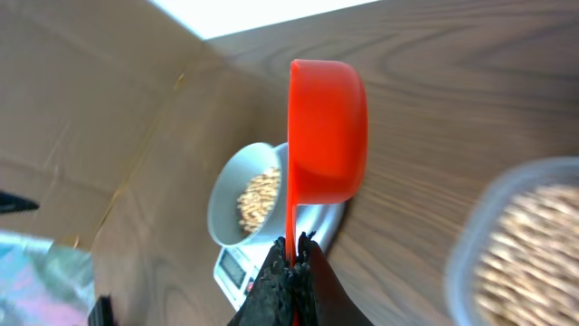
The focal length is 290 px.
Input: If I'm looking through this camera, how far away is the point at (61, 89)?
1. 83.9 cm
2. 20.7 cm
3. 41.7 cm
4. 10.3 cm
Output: 1
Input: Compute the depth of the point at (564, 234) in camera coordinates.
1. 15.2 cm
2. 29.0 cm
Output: 1
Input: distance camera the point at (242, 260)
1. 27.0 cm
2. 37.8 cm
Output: 2
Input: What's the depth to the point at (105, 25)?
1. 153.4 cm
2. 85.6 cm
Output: 2
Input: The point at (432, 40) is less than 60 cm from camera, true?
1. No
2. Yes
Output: 2
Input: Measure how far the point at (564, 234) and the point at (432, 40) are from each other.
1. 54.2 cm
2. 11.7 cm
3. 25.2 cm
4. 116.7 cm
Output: 3
